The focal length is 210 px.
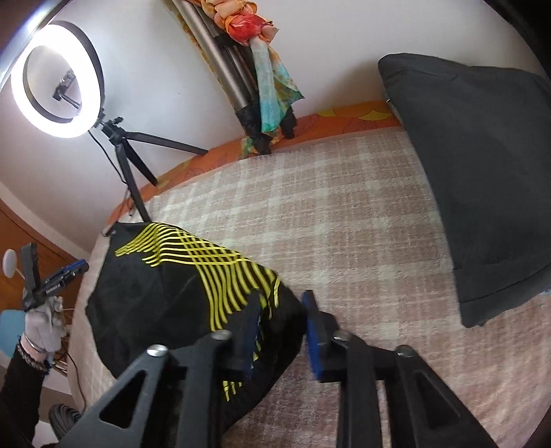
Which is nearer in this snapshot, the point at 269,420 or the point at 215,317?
the point at 269,420

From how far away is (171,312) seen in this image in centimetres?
17.7

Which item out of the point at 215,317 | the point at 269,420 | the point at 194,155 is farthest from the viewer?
the point at 194,155

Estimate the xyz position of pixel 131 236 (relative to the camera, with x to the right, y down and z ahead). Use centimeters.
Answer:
(-25.8, -0.3, 31.1)

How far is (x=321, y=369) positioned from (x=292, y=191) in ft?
0.562

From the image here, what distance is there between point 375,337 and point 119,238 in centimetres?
46.0

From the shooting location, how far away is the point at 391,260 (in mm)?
134

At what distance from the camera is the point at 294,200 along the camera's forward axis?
0.200 m

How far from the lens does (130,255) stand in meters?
0.282

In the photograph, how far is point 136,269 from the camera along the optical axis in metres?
0.249

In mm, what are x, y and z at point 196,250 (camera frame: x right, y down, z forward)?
(-76, 11, 191)

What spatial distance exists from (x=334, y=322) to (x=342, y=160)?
16.8 centimetres

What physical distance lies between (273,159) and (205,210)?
0.106 metres

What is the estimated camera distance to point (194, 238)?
0.666 ft

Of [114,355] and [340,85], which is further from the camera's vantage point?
[340,85]

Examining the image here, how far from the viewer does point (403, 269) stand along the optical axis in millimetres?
127

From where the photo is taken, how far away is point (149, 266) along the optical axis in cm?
23.2

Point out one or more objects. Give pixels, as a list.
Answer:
- ring-light tripod (124,161)
